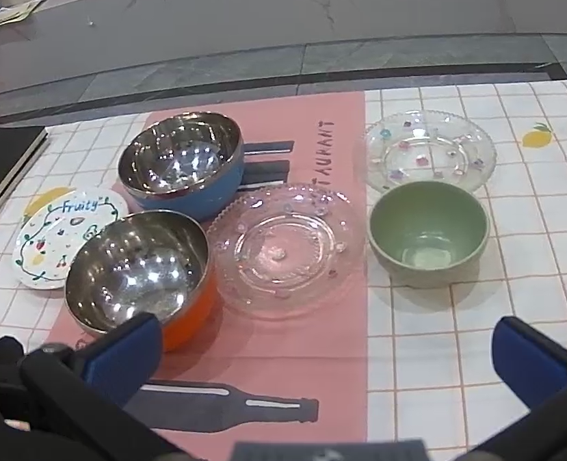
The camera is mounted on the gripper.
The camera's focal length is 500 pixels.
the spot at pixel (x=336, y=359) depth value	0.390 m.
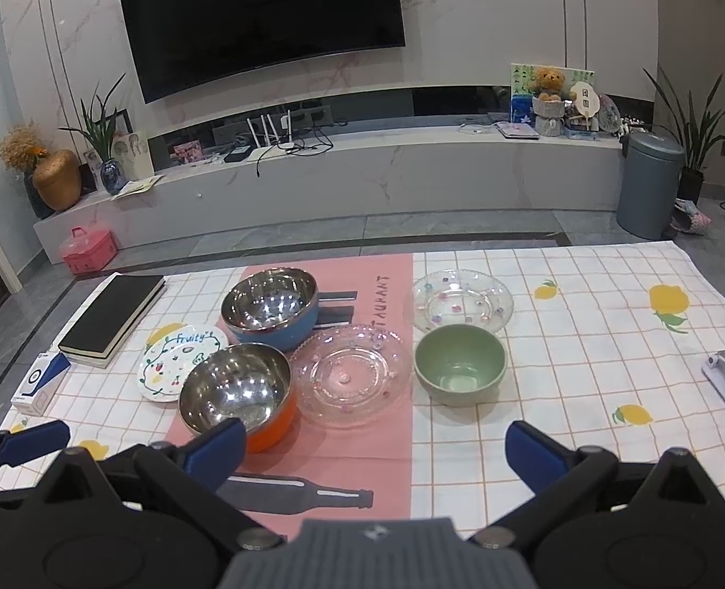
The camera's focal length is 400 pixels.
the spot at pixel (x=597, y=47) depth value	1.304 m.
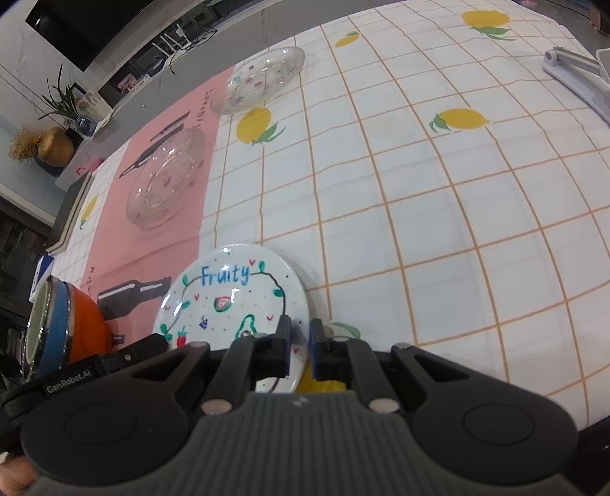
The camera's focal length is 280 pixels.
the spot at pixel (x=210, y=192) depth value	0.284 m.
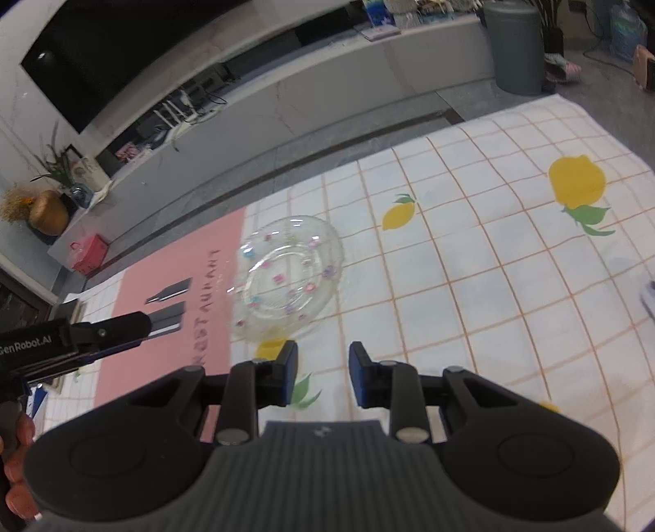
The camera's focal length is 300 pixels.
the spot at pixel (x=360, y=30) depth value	1.125 m.
